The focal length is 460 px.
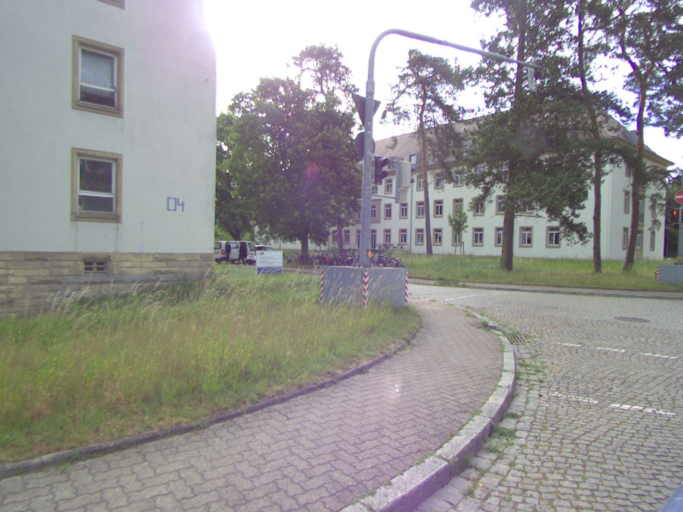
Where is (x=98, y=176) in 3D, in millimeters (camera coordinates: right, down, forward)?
(-9494, -2994, 17709)

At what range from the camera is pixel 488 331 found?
880 cm

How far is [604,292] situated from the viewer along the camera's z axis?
17.9 meters

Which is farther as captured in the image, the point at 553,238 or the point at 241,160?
the point at 553,238

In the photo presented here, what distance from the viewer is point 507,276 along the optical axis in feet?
74.0

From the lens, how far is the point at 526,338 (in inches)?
358

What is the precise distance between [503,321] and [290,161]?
21.9 m

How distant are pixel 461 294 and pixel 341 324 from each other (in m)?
9.81

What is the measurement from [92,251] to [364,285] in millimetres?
10328

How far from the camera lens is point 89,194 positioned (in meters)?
14.9

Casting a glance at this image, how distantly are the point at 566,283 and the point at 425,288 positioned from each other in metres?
6.58

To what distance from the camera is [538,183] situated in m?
20.2

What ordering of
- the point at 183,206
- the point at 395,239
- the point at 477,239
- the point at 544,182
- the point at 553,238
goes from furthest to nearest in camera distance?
the point at 395,239 > the point at 477,239 > the point at 553,238 > the point at 544,182 > the point at 183,206

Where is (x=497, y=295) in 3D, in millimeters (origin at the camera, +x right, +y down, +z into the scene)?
(5289, 1285, 15717)

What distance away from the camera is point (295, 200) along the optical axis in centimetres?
3043

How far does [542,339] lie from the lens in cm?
876

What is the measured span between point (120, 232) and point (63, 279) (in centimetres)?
226

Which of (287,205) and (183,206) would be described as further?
(287,205)

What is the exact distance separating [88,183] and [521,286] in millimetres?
17864

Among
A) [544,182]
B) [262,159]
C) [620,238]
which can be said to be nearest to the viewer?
[544,182]

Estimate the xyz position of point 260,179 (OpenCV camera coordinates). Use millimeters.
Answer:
(-5030, -4541, 28252)

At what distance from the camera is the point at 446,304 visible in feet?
42.2

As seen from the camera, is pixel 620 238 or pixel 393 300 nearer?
pixel 393 300
